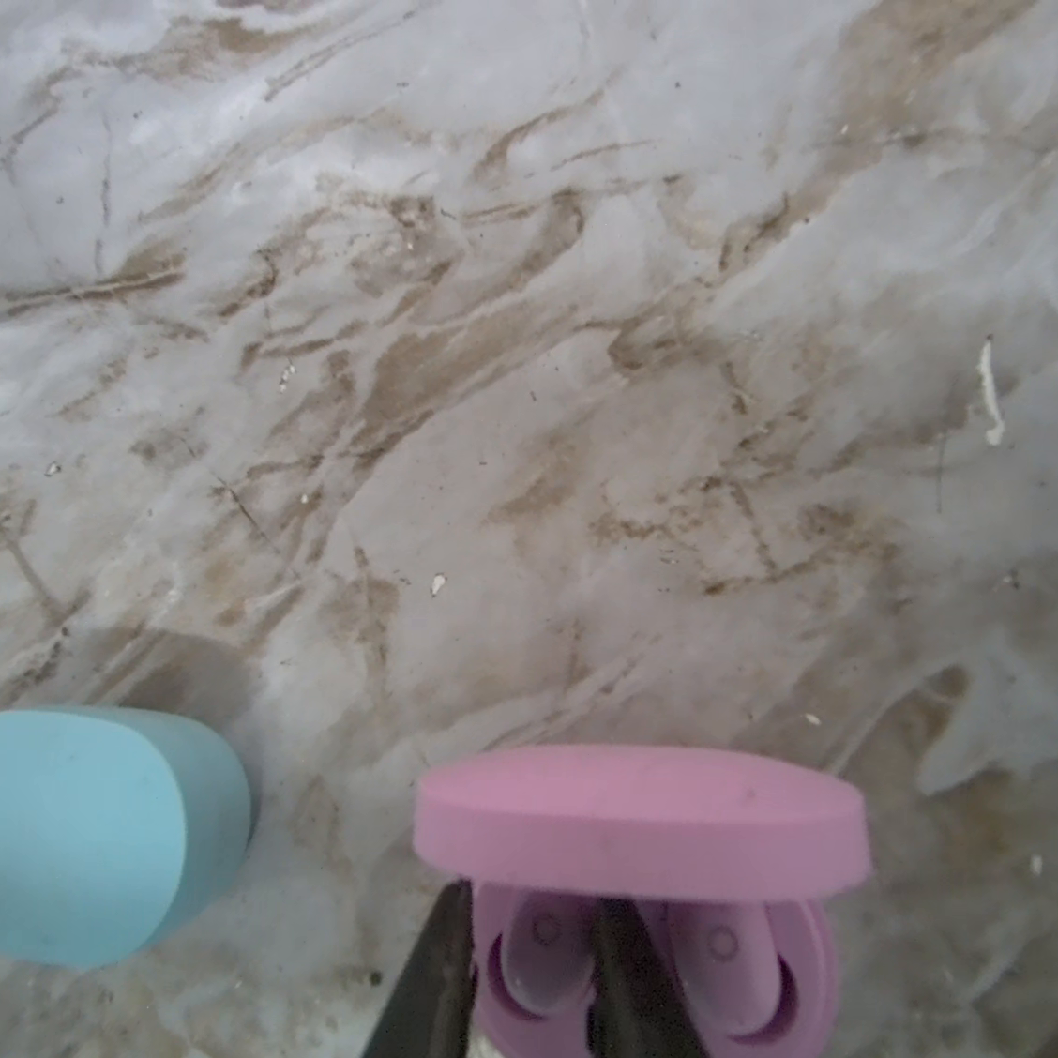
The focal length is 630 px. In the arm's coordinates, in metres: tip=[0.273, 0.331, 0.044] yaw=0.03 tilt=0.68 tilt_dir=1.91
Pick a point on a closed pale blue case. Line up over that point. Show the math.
Closed pale blue case: pixel (65, 838)
Going straight down, the gripper lands at: (529, 910)
Gap right in the picture ≈ -0.083 m
Gap up in the picture ≈ 0.006 m
Picture right, in the arm's axes = (cos(yaw), sin(yaw)) = (cos(0.03), sin(0.03)) = (1.000, 0.030)
Picture up, in the arm's axes = (-sin(yaw), cos(yaw)) = (-0.030, 1.000)
Move = gap right * picture right + gap up * picture up = -0.083 * (1.000, 0.030) + 0.006 * (-0.030, 1.000) = (-0.083, 0.004) m
New position = tip + move = (0.273, 0.331) + (-0.083, 0.004) = (0.190, 0.335) m
Length of the move = sqrt((-0.083)^2 + 0.004^2) = 0.083 m
Lined up before the move (within 0.02 m)? 0.083 >= 0.02, so no
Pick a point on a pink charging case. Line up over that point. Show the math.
Pink charging case: pixel (642, 814)
Going straight down, the gripper lands at: (529, 910)
Gap right in the picture ≈ 0.020 m
Gap up in the picture ≈ 0.019 m
Picture right, in the arm's axes = (cos(yaw), sin(yaw)) = (cos(0.03), sin(0.03)) = (1.000, 0.030)
Picture up, in the arm's axes = (-sin(yaw), cos(yaw)) = (-0.030, 1.000)
Move = gap right * picture right + gap up * picture up = 0.020 * (1.000, 0.030) + 0.019 * (-0.030, 1.000) = (0.019, 0.020) m
New position = tip + move = (0.273, 0.331) + (0.019, 0.020) = (0.292, 0.351) m
Length of the move = sqrt(0.019^2 + 0.020^2) = 0.028 m
Lined up before the move (within 0.02 m)? 0.028 >= 0.02, so no
